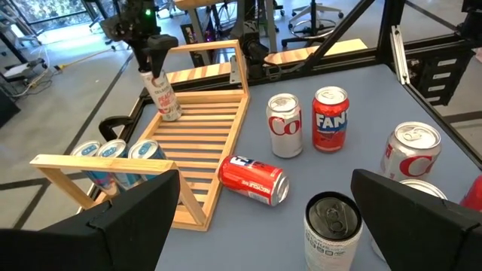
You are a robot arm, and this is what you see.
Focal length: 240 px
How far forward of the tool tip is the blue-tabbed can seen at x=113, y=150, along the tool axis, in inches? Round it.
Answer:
10 in.
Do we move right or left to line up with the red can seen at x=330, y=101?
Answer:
Right.
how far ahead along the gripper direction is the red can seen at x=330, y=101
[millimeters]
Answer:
319 mm.
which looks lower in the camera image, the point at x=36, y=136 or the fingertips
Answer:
The fingertips.
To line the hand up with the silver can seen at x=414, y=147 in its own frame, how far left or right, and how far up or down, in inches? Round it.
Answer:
9 in right, 3 in down.
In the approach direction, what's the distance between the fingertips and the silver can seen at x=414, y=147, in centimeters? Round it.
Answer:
21 cm.
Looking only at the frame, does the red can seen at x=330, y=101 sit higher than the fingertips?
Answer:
Yes.
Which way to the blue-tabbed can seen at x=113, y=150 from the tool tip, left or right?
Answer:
Left.
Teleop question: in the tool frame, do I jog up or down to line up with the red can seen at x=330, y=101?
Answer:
Down.
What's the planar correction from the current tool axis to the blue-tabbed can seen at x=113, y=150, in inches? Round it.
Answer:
9 in left, 4 in down.
